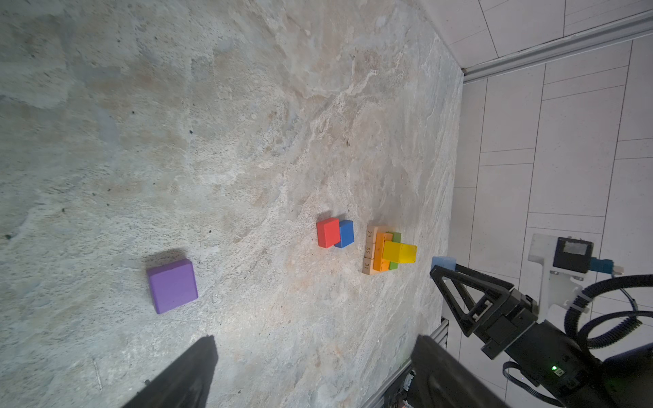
Which edge of the image, left or right, should be trimmed inward to remove the red cube at (x=330, y=225) while keeping the purple cube at (x=173, y=286)?
Answer:
right
To drop the purple cube at (x=173, y=286) out of the shot soonest, which way should the camera pan, left or right?
Answer:
right
If two balls were rolled at equal speed straight from the camera, one to the red cube at (x=330, y=225) and one to the purple cube at (x=173, y=286), which object would be hit later, the purple cube at (x=173, y=286) or the red cube at (x=330, y=225)?
Answer:
the red cube
